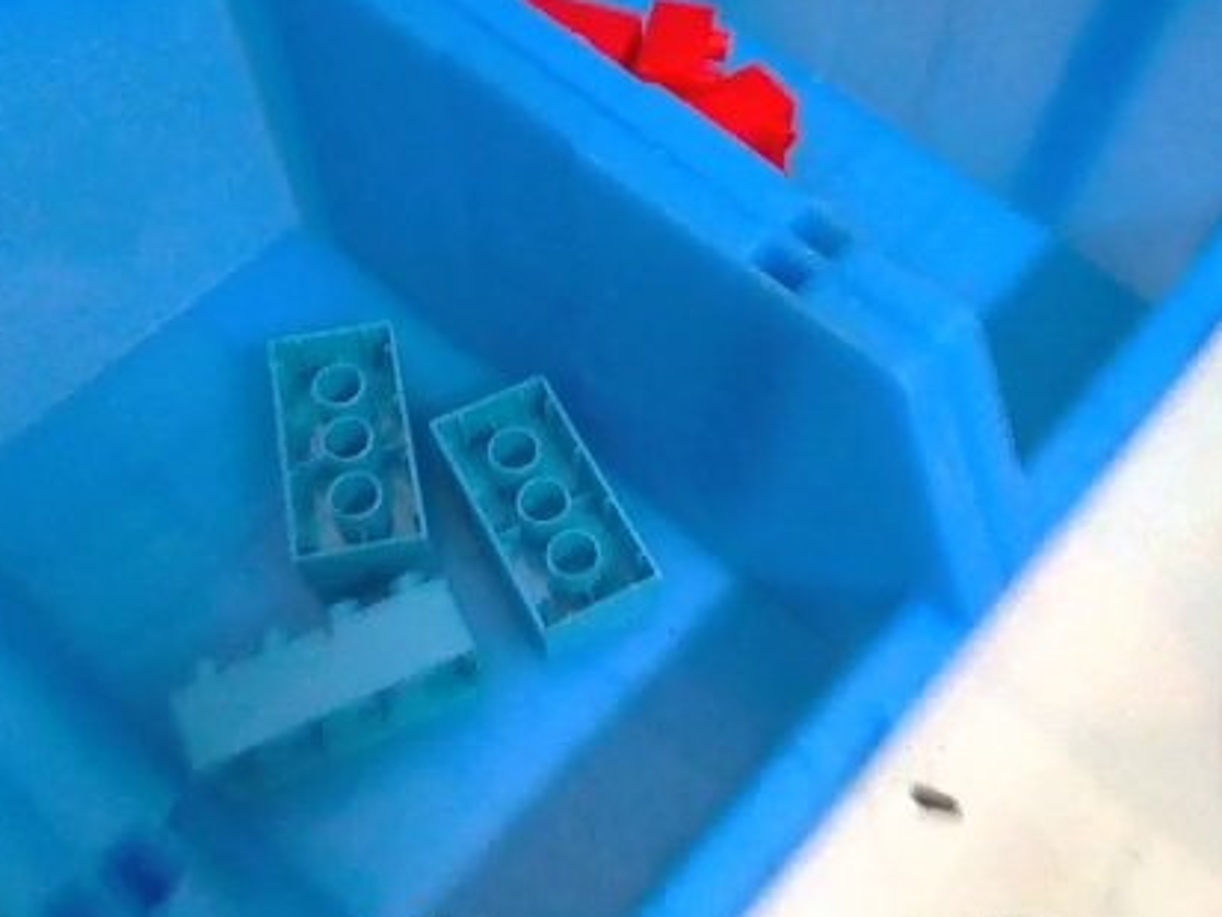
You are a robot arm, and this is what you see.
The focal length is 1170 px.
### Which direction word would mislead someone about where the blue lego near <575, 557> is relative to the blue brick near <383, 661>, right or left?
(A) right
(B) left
(B)

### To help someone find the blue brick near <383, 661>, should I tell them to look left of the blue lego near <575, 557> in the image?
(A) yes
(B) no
(A)

